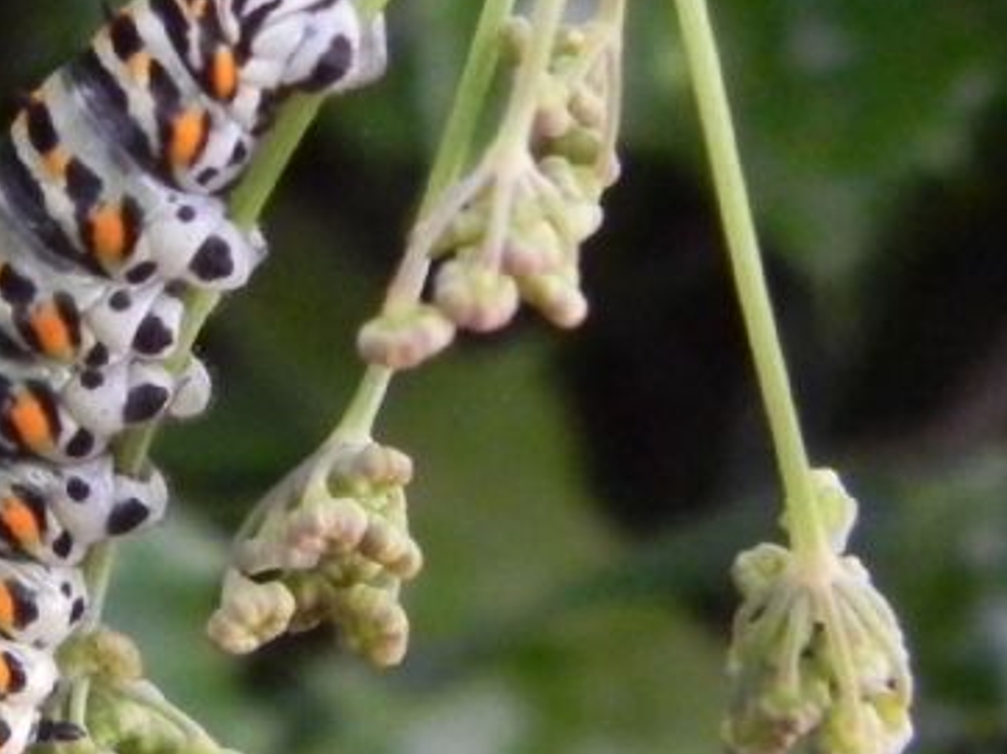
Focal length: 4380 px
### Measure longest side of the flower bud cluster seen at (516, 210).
0.014 meters

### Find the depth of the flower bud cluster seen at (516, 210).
0.152 meters

